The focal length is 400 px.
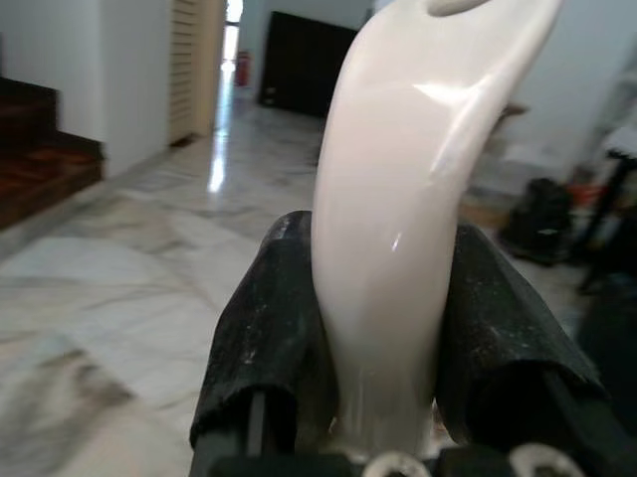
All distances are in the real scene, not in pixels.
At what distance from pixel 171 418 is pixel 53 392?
267 millimetres

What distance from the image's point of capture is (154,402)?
0.895m

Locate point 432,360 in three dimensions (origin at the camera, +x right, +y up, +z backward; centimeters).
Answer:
(1.8, -2.0, -6.2)

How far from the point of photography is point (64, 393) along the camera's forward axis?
88.0 centimetres

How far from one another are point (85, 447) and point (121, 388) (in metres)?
0.133

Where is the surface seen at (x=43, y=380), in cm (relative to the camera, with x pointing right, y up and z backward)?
(-61.2, -33.2, -89.4)

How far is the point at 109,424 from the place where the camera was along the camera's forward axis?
842 mm

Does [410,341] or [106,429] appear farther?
[106,429]

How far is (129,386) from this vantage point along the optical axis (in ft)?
3.012

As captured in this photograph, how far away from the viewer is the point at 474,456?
0.066m

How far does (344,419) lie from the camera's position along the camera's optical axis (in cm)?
6.6

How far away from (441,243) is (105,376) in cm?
106.6

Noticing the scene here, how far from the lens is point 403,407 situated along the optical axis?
0.211 ft

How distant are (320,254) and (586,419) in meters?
0.057

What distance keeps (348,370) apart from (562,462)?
0.138ft

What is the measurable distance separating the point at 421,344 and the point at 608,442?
0.130 ft

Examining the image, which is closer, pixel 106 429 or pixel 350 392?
pixel 350 392

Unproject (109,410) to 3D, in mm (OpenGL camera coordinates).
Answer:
(-449, -388, -864)

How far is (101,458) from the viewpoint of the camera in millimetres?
796

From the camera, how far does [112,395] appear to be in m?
0.893
